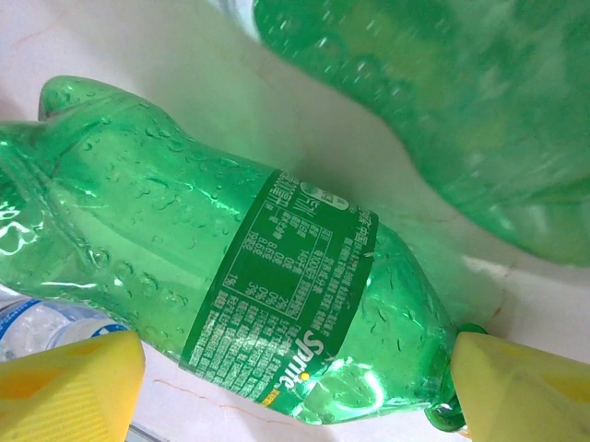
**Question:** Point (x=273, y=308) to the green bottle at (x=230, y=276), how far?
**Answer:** 1.2 cm

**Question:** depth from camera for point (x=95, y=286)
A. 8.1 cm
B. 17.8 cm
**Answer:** A

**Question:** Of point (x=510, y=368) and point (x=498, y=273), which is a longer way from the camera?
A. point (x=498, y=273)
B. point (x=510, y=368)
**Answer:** A

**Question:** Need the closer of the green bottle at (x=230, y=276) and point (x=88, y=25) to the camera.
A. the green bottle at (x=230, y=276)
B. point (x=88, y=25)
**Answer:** A

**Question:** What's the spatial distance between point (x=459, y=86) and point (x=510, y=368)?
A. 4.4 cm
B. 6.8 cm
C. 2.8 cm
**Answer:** B

